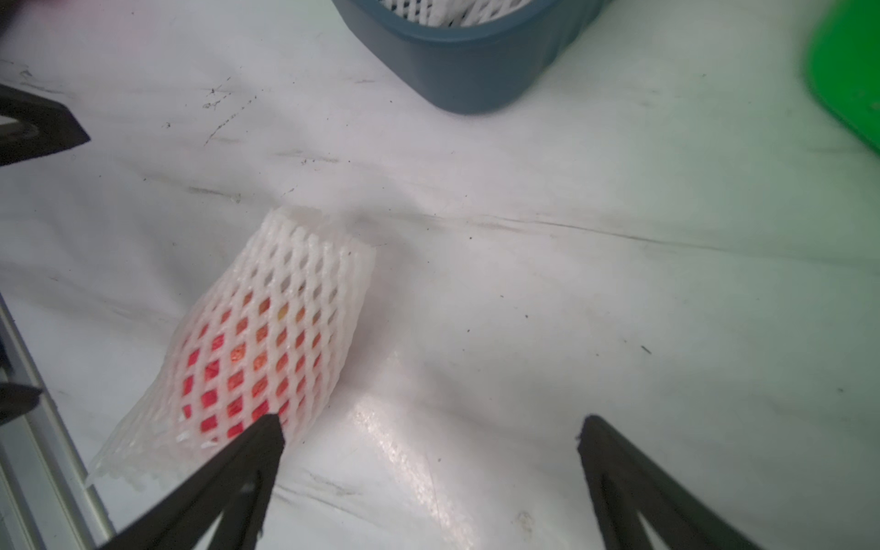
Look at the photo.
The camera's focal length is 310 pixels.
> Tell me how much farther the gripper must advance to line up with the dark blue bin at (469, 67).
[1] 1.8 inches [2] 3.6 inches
2
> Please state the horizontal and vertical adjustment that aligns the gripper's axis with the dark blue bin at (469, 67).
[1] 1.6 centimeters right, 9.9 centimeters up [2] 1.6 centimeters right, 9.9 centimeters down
1
